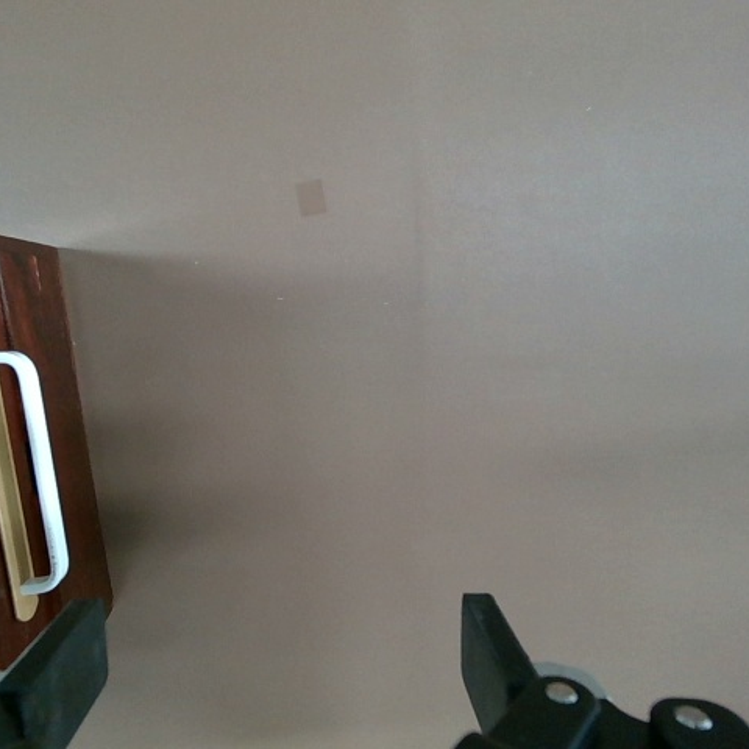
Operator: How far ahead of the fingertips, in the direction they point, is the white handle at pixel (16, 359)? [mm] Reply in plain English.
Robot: The white handle at pixel (16, 359) lies ahead of the gripper tips, along the gripper axis, by 243 mm.
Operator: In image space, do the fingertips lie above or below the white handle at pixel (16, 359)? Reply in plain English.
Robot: In the frame, the fingertips are below the white handle at pixel (16, 359).
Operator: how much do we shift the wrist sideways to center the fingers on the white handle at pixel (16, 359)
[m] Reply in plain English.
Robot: In the left-right direction, the white handle at pixel (16, 359) is displaced from the claw by 0.189 m left.
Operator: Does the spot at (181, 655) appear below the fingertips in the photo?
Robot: Yes.
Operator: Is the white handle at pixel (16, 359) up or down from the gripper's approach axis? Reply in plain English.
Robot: In the gripper frame, the vertical direction toward the white handle at pixel (16, 359) is up.
